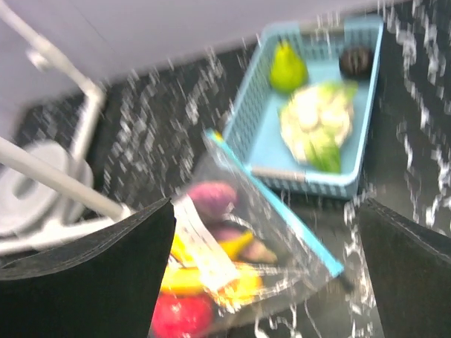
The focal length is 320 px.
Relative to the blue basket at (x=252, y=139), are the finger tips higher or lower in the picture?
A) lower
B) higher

A

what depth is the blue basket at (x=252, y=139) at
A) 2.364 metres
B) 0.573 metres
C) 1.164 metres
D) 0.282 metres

B

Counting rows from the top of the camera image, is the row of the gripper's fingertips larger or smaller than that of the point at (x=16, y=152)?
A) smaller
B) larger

B

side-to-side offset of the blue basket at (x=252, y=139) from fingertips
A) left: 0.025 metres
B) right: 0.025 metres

A

